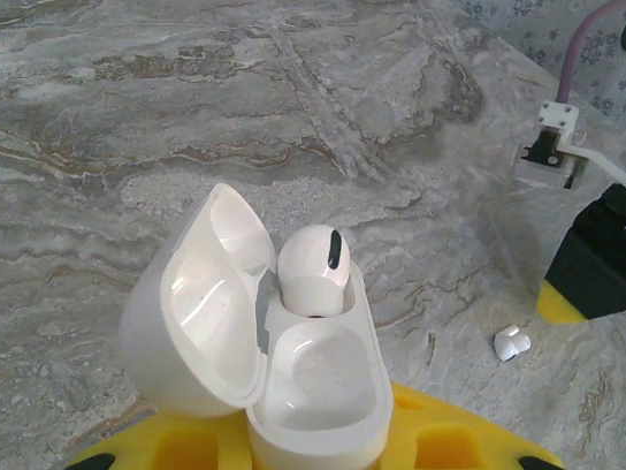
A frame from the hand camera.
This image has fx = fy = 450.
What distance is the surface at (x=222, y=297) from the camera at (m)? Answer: 0.069m
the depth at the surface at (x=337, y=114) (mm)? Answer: 397mm
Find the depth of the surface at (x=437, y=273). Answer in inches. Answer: 13.1in
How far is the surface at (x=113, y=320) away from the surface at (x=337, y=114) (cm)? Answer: 25.5cm
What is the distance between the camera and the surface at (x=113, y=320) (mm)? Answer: 236mm
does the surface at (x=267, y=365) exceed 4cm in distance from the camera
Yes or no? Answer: Yes
